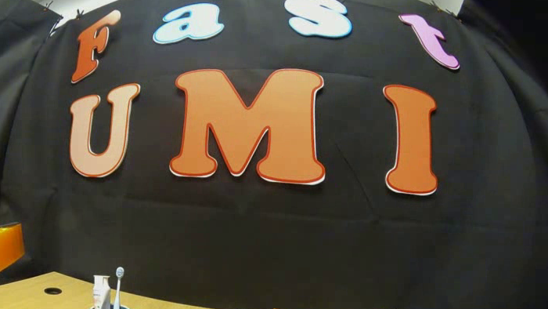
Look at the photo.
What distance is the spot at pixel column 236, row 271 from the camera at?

roughly 0.504 m

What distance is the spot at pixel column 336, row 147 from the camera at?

roughly 0.557 m

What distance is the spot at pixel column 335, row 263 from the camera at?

roughly 0.501 m

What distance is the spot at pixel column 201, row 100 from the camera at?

roughly 0.604 m

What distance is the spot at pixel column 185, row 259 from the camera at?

roughly 0.515 m

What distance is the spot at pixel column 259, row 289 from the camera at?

roughly 0.495 m

